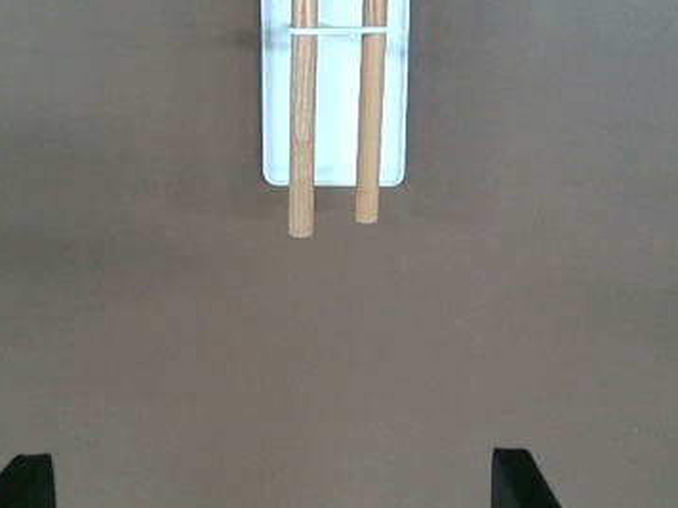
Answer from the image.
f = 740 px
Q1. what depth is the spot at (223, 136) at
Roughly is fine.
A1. Estimated at 543mm.

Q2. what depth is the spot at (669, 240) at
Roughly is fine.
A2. I'd estimate 577mm.

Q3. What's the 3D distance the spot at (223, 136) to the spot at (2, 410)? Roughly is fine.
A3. 296mm or so.

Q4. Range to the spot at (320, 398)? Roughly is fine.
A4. Estimated at 614mm.

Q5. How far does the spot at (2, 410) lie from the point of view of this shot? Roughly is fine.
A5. Estimated at 611mm.

